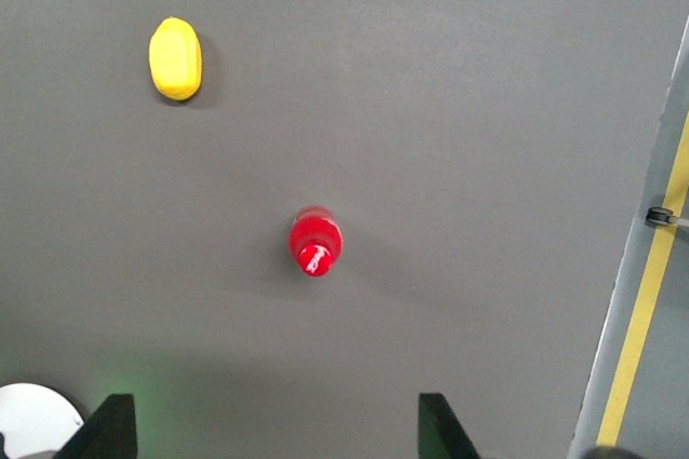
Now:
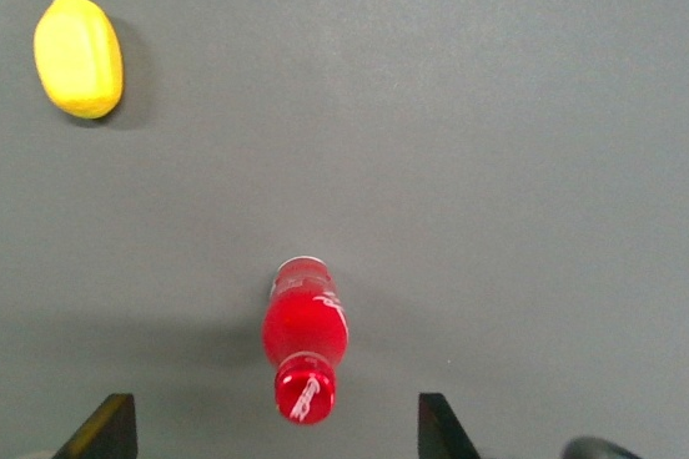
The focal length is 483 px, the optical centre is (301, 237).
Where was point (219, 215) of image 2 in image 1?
[259, 172]
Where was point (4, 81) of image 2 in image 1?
[120, 71]
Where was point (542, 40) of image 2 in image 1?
[489, 65]
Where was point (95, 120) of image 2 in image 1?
[180, 101]
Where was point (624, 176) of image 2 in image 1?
[543, 163]
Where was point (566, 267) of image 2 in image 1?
[499, 225]
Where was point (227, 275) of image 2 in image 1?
[262, 215]
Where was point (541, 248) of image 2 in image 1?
[482, 211]
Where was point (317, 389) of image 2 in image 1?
[322, 255]
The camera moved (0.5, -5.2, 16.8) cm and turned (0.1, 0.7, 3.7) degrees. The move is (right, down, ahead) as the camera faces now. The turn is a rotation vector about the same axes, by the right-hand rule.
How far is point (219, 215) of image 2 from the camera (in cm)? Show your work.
Same point in image 1: (259, 172)
Lens distortion: small
Corrected for the turn = (259, 172) rotated by (-0.1, -0.7, -3.7) degrees = (249, 176)
Parallax in y = 176 - 215 = -39 px
Pixels from centre = 176 - 237 = -61 px
Depth = (focal length × move down - pixels from centre × move ahead) / parallax = (483 × (-5.2) - (-61) × 16.8) / (-39) = (-2511.6 - (-1024.8)) / (-39) = -1486.8 / (-39) = 38.1 cm
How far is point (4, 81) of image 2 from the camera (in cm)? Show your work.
Same point in image 1: (120, 71)
Lens distortion: small
Corrected for the turn = (120, 71) rotated by (-0.1, -0.7, -3.7) degrees = (103, 83)
Parallax in x = 103 - 4 = 99 px
Pixels from centre = 103 - 301 = -198 px
Depth = (focal length × move right - pixels from centre × move ahead) / parallax = (483 × 0.5 - (-198) × 16.8) / 99 = (241.5 - (-3326.4)) / 99 = 3567.9 / 99 = 36.0 cm
